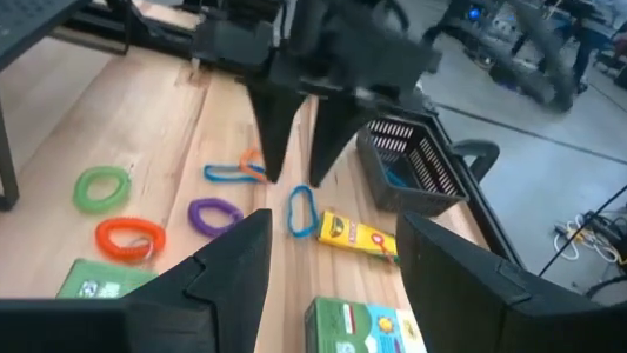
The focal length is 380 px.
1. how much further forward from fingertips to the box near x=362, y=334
approximately 13.9 centimeters
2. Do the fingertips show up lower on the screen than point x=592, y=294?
no
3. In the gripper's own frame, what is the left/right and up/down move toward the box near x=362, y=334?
3.4 centimeters to the right and 18.2 centimeters down
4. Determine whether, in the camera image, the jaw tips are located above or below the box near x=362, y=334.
above
